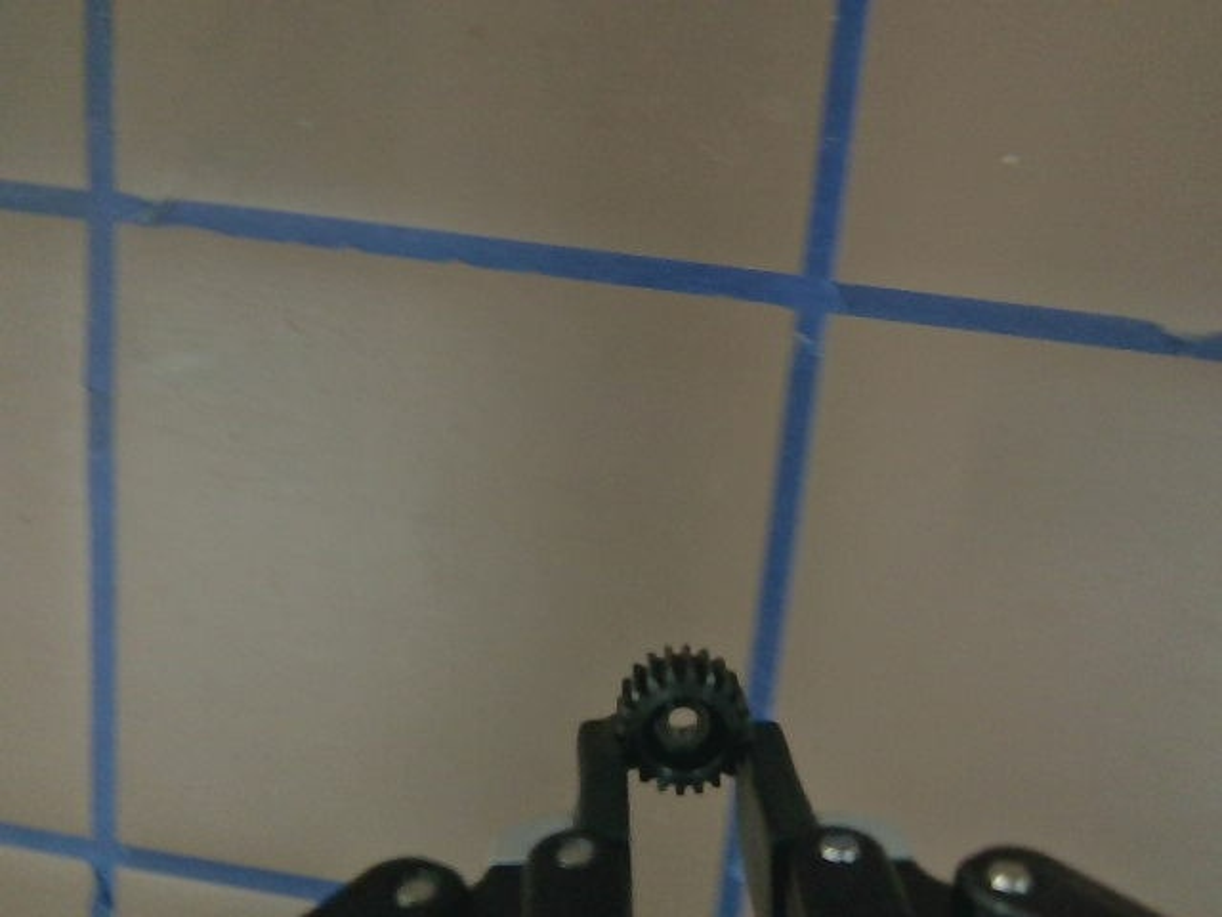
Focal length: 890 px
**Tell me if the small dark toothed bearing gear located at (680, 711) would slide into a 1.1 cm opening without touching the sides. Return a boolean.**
False

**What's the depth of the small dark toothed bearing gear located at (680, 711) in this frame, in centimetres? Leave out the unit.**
16.6

